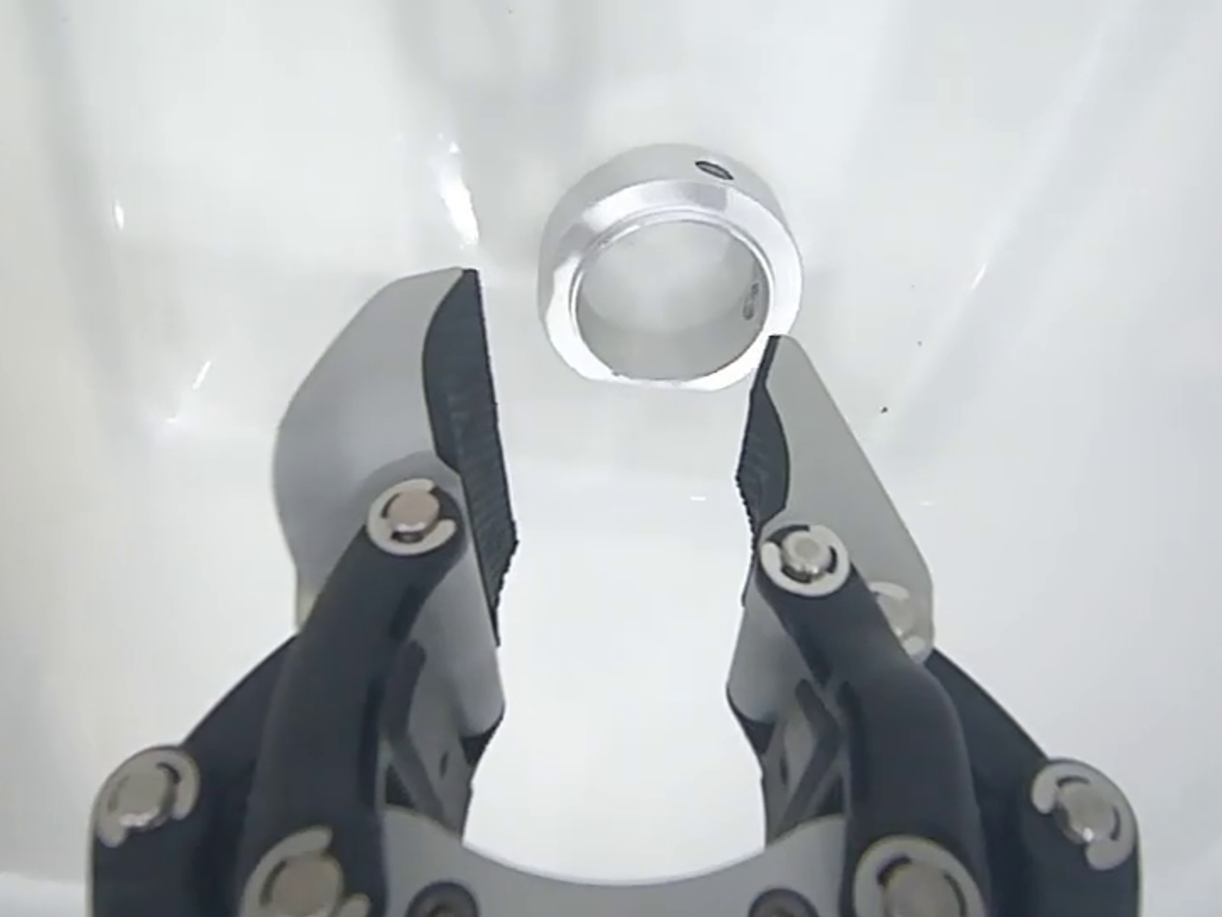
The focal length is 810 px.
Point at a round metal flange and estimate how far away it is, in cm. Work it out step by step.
Position in the image: (673, 272)
Opposite edges: (541, 255), (801, 275)
Size in the image = √((801 - 541)² + (275 - 255)²) = 261 px
True size ≈ 4.9 cm
Depth = focal length · true size / size in the image = 810 · 4.9 / 261 = 15.2 cm
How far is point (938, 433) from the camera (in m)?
0.194
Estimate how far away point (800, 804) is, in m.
0.077
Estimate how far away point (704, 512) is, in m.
0.208
